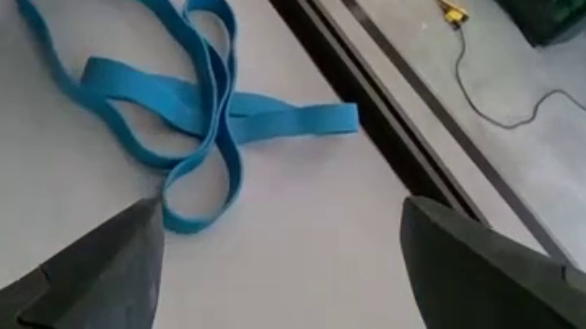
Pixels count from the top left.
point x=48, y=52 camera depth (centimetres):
25.8
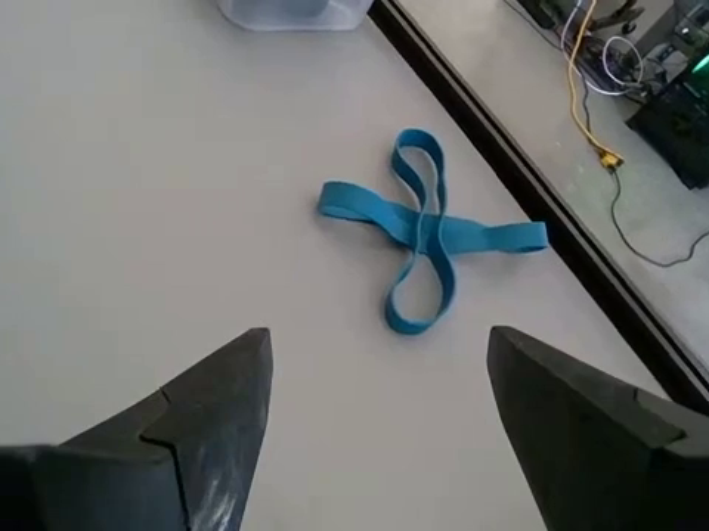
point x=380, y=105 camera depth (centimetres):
37.3
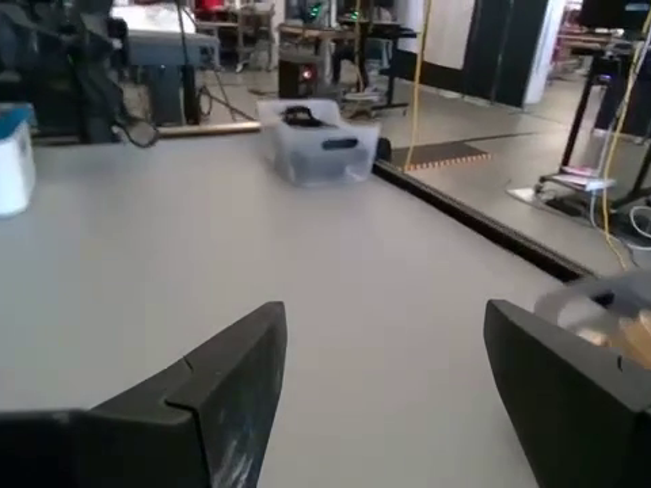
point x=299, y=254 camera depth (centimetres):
46.4
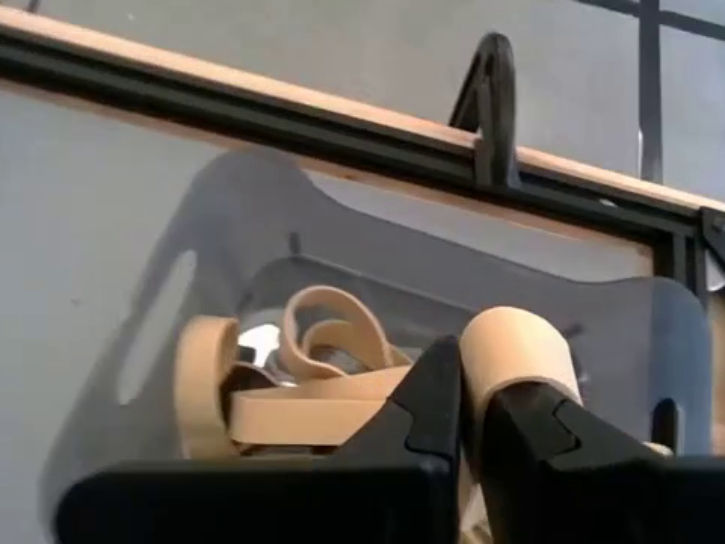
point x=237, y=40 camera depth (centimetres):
139.5
